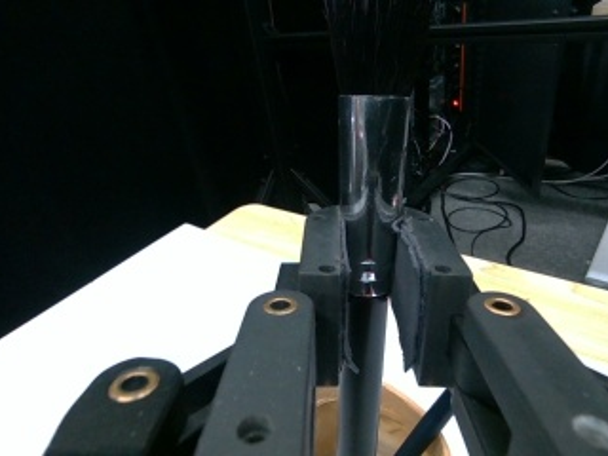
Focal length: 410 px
> Pick the farther one: the point at [580, 297] or the point at [73, 135].
point at [73, 135]
> I want to know how far the point at [565, 21] is from the camera. Use metres.
0.722
> Work out how far the point at [73, 135] is from the point at [580, 297]. Use metres.
0.962
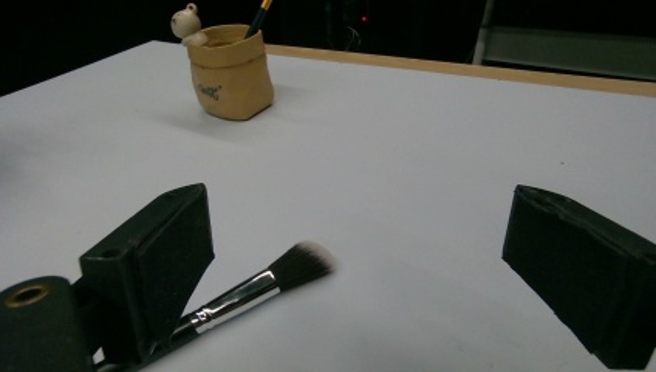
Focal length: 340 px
> Pick the farther one: the brush at pixel [256, 295] or the point at [423, 45].
point at [423, 45]
> I want to know how far the point at [438, 127] is from the camera. Use metres.
0.309
> Work out how far the point at [446, 306] is from the brush at pixel [256, 295]. Use metres.
0.099
